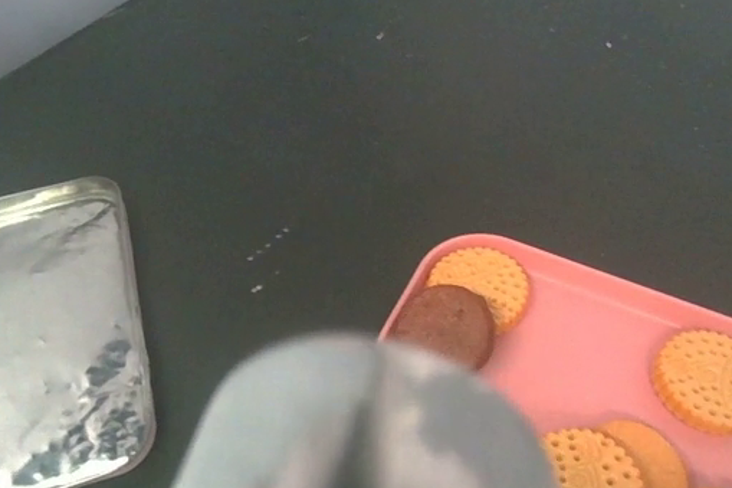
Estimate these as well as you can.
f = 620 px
To widen the gap between the orange cookie at (712, 379) and the dark brown cookie at (445, 320) by nudging only the dark brown cookie at (445, 320), which side of the dark brown cookie at (445, 320) do you touch, left or right, in the camera's view?
right
Turn this picture upside down. Is the dark brown cookie at (445, 320) then on the right or left of the orange cookie at (712, 379)?
right
After the wrist spins the camera 360 degrees about its viewing axis, where does the pink tray at (568, 367) appear, left or right?
right
